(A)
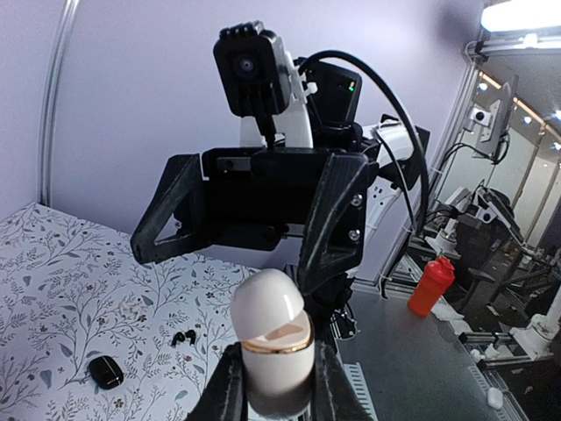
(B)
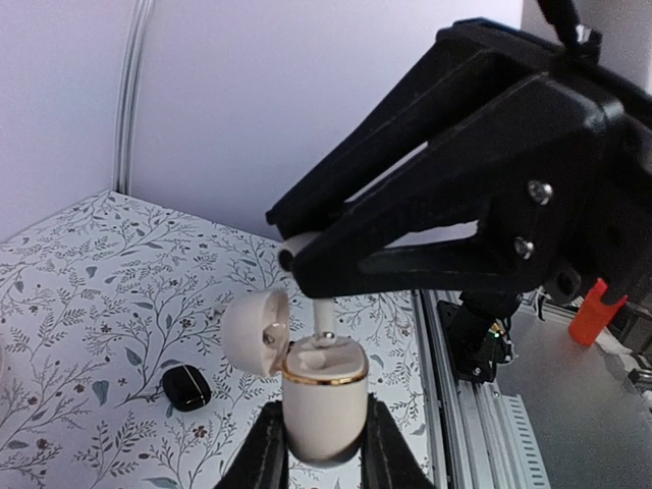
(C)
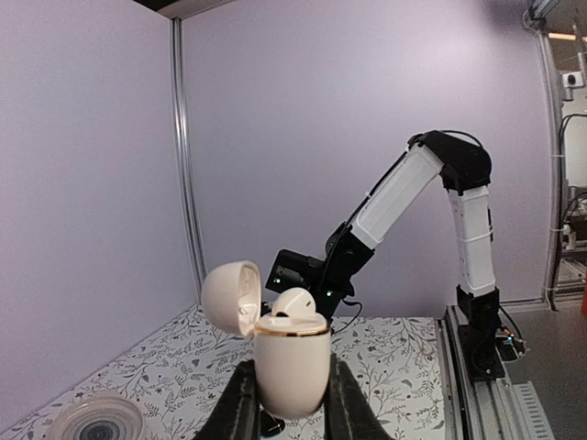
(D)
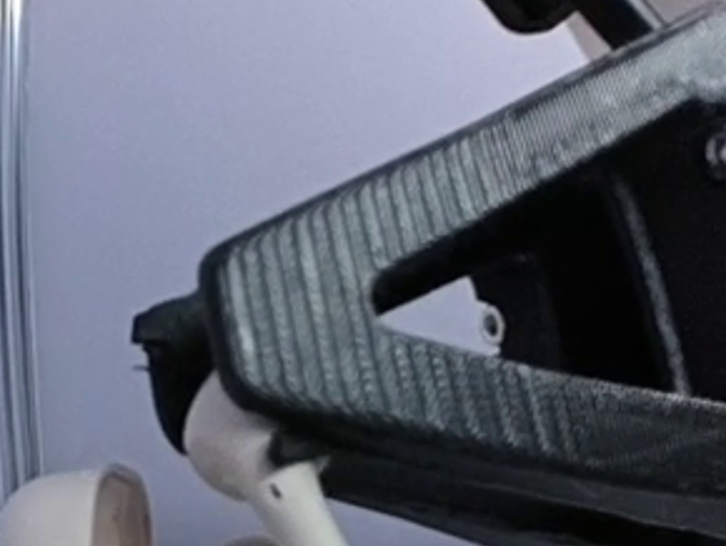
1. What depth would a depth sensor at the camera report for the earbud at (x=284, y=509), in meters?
0.076 m
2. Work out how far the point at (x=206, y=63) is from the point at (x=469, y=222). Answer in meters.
0.695 m
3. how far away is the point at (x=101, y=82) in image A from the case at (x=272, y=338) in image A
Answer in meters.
0.762 m
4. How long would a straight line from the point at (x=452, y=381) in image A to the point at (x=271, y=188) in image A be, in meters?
0.662 m
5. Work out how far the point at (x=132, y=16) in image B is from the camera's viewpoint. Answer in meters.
0.560 m
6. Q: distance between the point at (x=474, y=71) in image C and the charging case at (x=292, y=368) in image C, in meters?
0.792 m
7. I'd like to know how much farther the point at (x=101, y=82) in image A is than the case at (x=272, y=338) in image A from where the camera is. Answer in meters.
0.529 m
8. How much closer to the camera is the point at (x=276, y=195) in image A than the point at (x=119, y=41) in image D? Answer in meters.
0.570 m
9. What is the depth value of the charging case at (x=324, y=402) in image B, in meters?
0.071 m
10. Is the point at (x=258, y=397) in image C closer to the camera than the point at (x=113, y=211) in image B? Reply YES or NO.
YES
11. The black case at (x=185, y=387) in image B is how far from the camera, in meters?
0.307 m
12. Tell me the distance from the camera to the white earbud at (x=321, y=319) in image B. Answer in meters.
0.090 m
